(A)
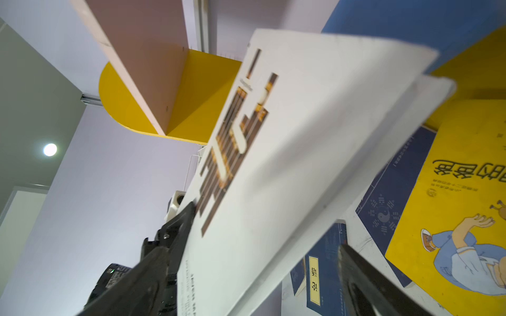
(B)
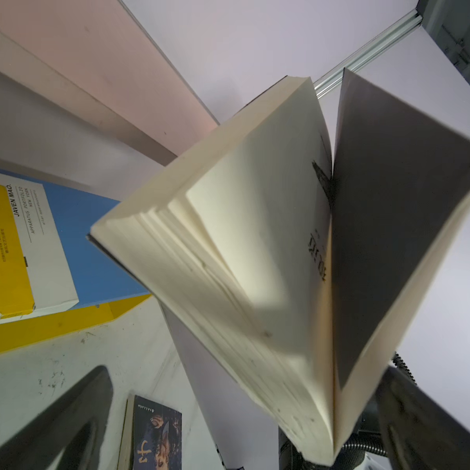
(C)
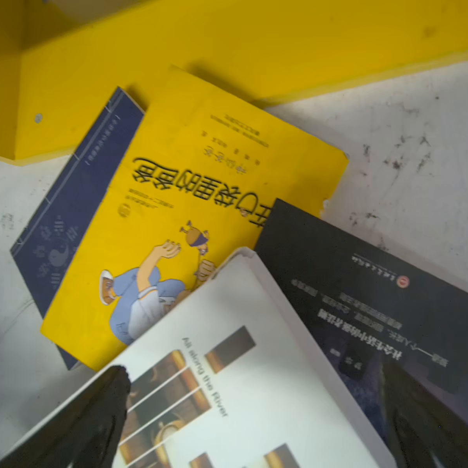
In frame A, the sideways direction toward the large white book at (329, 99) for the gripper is right.
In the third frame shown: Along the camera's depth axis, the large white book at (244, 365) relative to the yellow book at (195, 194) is closer.
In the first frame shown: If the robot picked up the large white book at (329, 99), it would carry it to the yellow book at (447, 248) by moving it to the right in the frame.
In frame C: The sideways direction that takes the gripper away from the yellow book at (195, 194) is right.
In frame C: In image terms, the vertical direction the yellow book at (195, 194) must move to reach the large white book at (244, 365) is down.
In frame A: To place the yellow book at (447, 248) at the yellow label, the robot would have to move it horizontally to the left in the image.
